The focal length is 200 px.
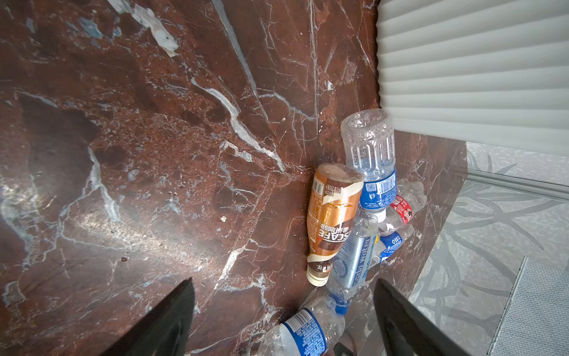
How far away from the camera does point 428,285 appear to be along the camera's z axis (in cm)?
71.3

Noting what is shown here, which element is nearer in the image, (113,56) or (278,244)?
(113,56)

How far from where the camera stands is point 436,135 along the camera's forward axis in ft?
0.89

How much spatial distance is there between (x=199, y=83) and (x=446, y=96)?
0.27 m

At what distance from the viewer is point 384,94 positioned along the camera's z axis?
29.1 cm

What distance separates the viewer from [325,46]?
0.763 ft

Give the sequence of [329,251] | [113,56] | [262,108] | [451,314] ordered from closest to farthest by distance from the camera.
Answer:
[113,56], [262,108], [329,251], [451,314]

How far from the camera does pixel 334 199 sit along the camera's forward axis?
8.85 inches

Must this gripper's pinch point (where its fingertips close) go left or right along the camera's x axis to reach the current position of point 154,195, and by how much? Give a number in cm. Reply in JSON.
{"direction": "left", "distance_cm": 10.7}

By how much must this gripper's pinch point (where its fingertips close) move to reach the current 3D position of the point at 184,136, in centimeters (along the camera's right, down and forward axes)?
(-8.4, -8.4, 7.5)

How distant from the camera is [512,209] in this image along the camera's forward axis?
68.0cm

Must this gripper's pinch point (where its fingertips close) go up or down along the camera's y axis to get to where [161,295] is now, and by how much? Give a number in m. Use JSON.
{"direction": "down", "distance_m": 0.054}

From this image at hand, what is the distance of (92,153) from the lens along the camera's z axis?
139 millimetres

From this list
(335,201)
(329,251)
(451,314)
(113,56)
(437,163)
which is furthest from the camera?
(451,314)

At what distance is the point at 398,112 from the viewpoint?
0.29 metres

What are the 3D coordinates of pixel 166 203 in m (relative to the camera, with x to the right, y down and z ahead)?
(-0.102, 0.021, 0.173)

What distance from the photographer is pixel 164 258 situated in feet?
0.60

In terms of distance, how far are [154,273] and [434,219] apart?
29.71 inches

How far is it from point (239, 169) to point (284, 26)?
0.14 m

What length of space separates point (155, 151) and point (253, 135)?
0.288 ft

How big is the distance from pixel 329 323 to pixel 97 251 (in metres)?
0.29

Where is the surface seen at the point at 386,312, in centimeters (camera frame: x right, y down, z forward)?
(4.3, 5.2, 8.3)

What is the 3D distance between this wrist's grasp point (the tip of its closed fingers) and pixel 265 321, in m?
0.24

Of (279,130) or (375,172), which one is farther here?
(375,172)

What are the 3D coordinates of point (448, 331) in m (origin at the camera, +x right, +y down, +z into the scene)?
(0.526, 0.457, 0.633)

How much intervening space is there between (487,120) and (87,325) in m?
0.41

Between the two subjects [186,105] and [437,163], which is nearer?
[186,105]
